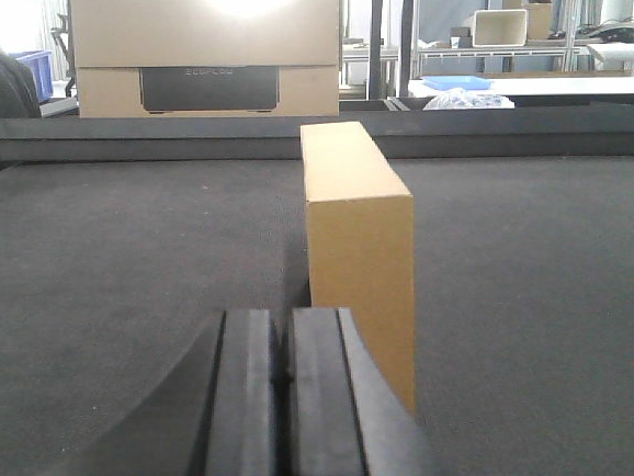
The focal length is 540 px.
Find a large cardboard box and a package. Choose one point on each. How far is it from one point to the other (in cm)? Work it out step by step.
Large cardboard box: pixel (204, 56), depth ≈ 94.7 cm
Package: pixel (359, 246), depth ≈ 28.5 cm
Offset in the image plane ≈ 31.0 cm
Depth offset = 94.7 − 28.5 = 66.2 cm
Straight-line distance = √(offset in the image plane² + depth offset²) = √(31.0² + 66.2²) = 73.1 cm
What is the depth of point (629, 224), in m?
0.618
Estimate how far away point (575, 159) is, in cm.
90.3
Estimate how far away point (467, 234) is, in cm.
60.6
